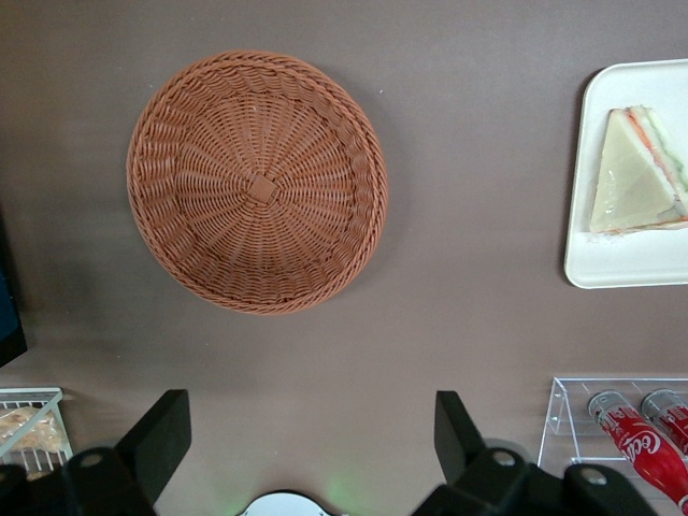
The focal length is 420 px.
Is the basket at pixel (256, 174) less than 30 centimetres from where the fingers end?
No.

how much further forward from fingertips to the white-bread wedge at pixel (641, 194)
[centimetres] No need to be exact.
Around 29 centimetres.

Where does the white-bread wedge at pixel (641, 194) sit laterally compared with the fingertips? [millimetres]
324 millimetres to the right.

